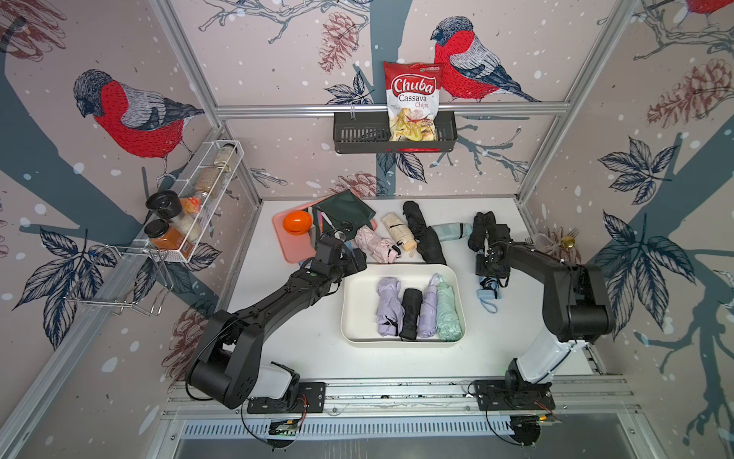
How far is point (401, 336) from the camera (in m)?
0.84
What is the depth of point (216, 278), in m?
0.99
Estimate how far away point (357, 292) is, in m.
0.94
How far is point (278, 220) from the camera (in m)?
1.15
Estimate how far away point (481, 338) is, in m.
0.87
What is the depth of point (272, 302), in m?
0.52
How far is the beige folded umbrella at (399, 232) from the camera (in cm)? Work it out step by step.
Edges: (385, 215), (413, 250)
Physical size ≈ 18.3 cm
Apparent size = √((413 − 385)² + (250 − 215)²) = 45 px
Focal length ≈ 280 px
Depth = focal length × physical size ÷ apparent size = 280 × 18.3 ÷ 45 = 113.9 cm
